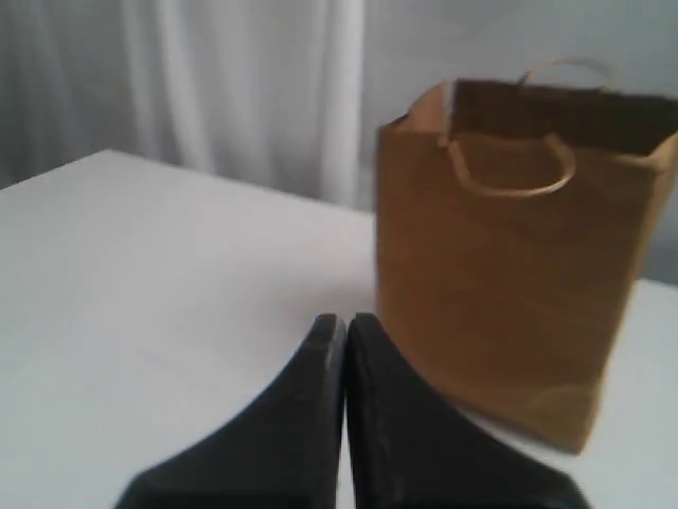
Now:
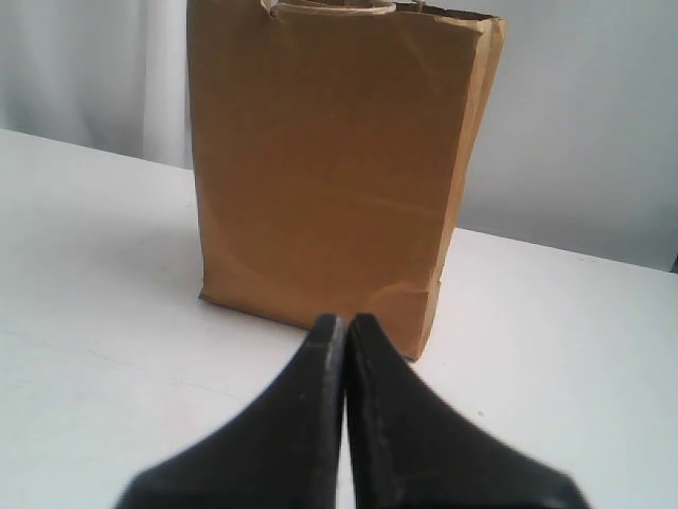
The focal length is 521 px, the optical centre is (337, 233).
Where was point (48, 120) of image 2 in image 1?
[245, 155]
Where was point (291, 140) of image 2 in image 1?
[462, 247]
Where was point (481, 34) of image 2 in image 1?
[660, 173]
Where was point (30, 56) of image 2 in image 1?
[231, 104]
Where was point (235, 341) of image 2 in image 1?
hidden
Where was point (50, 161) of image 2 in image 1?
[249, 199]
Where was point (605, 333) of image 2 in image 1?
out of view
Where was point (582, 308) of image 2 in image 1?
out of view
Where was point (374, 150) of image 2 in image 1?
[543, 265]
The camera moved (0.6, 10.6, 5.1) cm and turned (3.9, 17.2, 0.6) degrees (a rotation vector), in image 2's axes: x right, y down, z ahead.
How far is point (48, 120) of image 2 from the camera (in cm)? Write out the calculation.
In image 1: (245, 155)
Lens distortion: small
Corrected for the turn = (245, 155) rotated by (-3.9, -17.2, -0.6) degrees = (70, 187)
Parallax in y = 187 - 120 = 67 px
Pixels from centre = 187 - 233 = -46 px
Depth = (focal length × move down - pixels from centre × move ahead) / parallax = (521 × 10.6 - (-46) × 5.1) / 67 = (5522.6 - (-234.6)) / 67 = 5757.2 / 67 = 85.9 cm
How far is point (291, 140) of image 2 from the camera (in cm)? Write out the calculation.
In image 1: (462, 247)
Lens distortion: small
Corrected for the turn = (462, 247) rotated by (-3.9, -17.2, -0.6) degrees = (304, 282)
Parallax in y = 282 - 140 = 142 px
Pixels from centre = 282 - 233 = 49 px
Depth = (focal length × move down - pixels from centre × move ahead) / parallax = (521 × 10.6 - 49 × 5.1) / 142 = (5522.6 - 249.9) / 142 = 5272.7 / 142 = 37.1 cm
